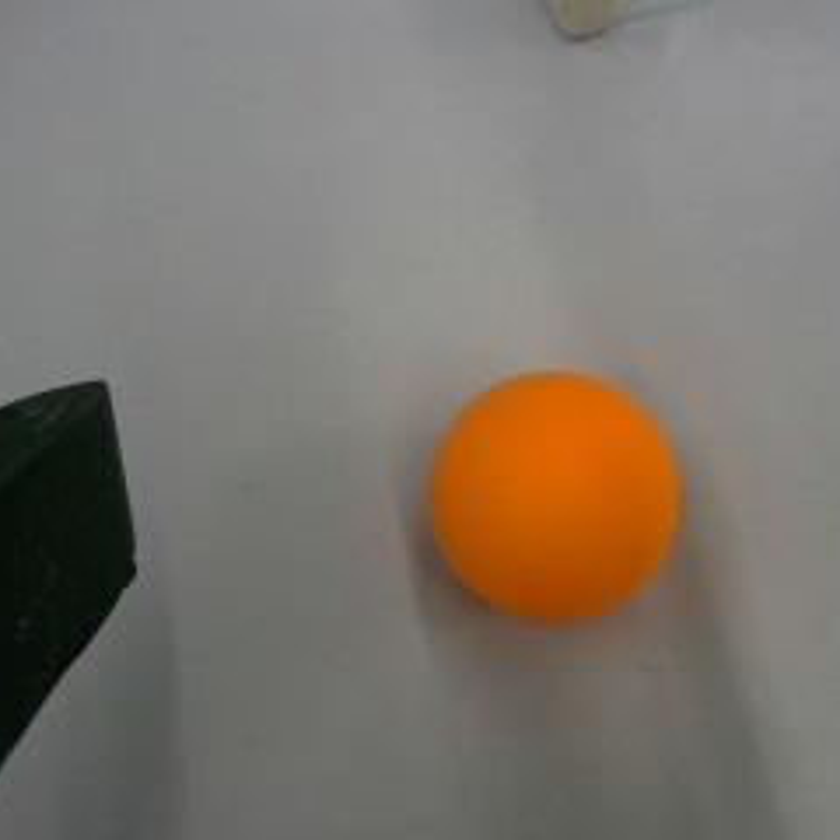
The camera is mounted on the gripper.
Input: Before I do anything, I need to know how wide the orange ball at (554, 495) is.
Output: 4 cm
